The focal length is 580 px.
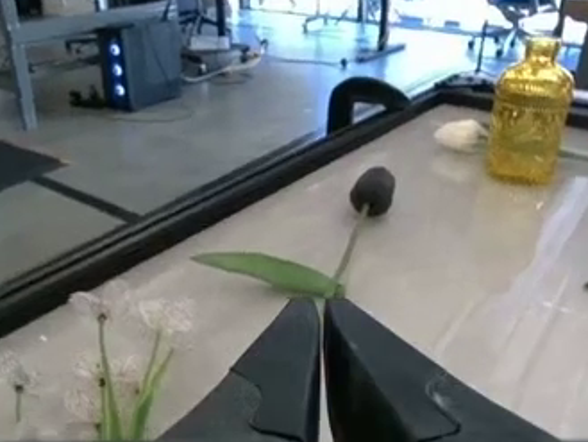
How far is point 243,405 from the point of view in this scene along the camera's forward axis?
6.6 cm

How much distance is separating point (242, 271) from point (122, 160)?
8.366 feet

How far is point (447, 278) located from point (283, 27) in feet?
16.56

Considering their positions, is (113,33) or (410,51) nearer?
(113,33)

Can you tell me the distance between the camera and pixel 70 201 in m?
2.37

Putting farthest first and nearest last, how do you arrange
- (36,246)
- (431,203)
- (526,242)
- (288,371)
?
1. (36,246)
2. (431,203)
3. (526,242)
4. (288,371)

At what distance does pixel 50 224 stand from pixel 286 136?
4.356ft

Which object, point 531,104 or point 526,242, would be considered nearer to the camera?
point 526,242

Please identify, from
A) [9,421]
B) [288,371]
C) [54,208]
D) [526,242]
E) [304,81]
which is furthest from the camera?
[304,81]

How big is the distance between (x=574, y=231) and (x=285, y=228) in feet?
0.75

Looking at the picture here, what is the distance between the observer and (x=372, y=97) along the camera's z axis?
0.70 m

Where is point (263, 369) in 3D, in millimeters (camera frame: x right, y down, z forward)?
(-4, 19, 75)

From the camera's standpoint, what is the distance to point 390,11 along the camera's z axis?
459.2cm

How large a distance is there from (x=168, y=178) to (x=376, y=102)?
199.5 cm

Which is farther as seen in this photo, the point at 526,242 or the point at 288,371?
the point at 526,242

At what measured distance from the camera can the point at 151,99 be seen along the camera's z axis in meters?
3.54

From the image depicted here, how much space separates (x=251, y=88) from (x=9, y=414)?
3715 millimetres

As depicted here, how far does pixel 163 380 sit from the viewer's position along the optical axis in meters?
0.30

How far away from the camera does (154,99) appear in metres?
3.55

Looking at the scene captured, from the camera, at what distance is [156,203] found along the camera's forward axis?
2.36m

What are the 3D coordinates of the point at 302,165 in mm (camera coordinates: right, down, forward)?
(8, -53, 558)

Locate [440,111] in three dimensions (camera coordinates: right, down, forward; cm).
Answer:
(18.1, -13.5, 72.9)

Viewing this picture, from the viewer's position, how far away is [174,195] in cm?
243.3
